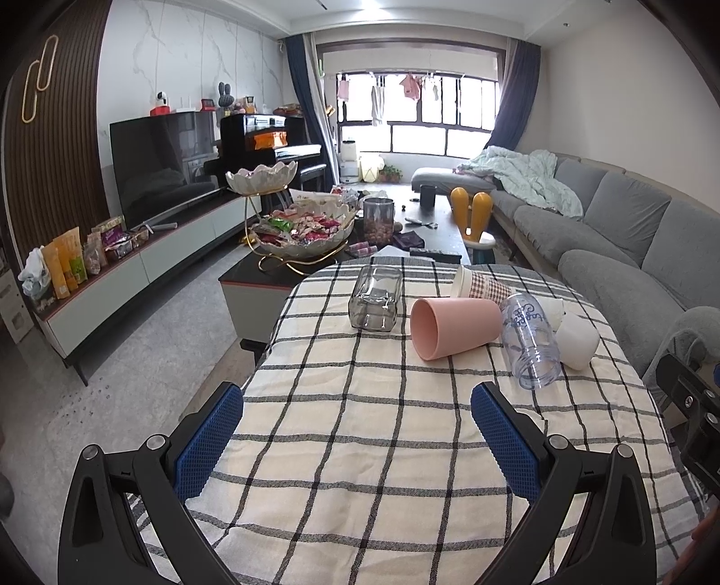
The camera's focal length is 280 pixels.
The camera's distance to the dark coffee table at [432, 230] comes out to 1.002 m.
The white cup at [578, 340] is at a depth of 0.269 m.
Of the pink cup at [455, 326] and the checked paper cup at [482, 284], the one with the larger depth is the checked paper cup.
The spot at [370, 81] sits 3.288 m from the camera.
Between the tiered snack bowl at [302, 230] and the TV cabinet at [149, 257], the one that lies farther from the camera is the TV cabinet.
